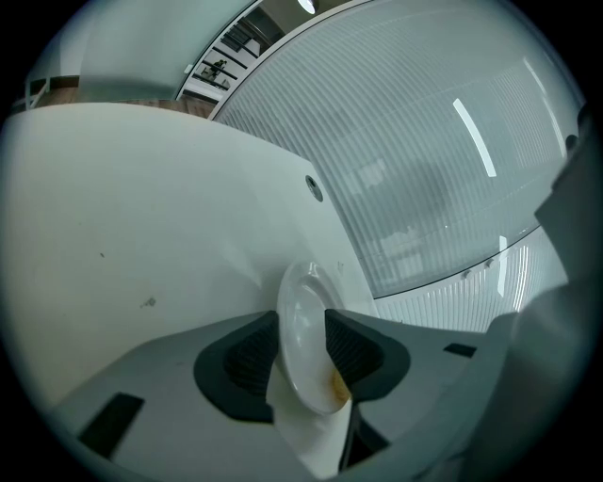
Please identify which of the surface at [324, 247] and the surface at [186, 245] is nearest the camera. the surface at [186, 245]
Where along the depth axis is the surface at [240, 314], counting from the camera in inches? 3.5 in
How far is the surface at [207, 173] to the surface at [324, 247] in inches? 7.6 in
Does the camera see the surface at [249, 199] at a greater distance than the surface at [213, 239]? yes
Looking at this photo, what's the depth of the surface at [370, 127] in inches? 12.4 in
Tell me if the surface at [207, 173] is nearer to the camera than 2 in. no
